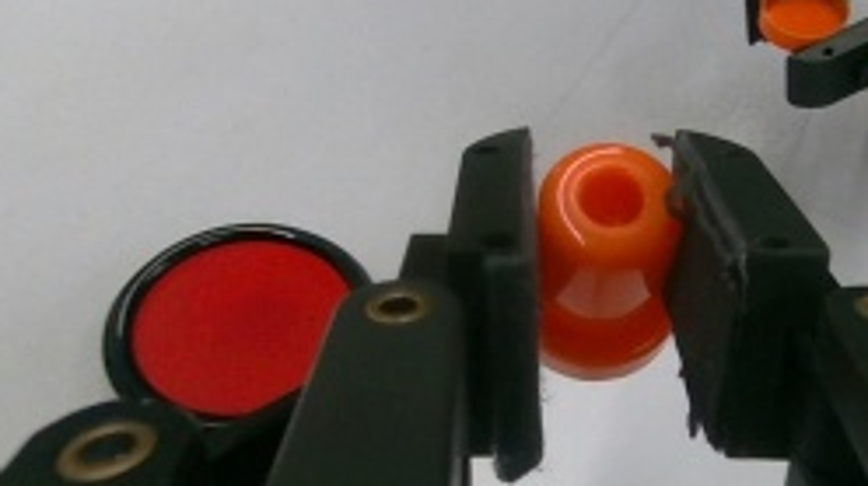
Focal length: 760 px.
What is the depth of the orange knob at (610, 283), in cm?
10.6
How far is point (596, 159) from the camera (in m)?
0.10
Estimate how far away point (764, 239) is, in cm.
7.9
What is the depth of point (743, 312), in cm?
7.8
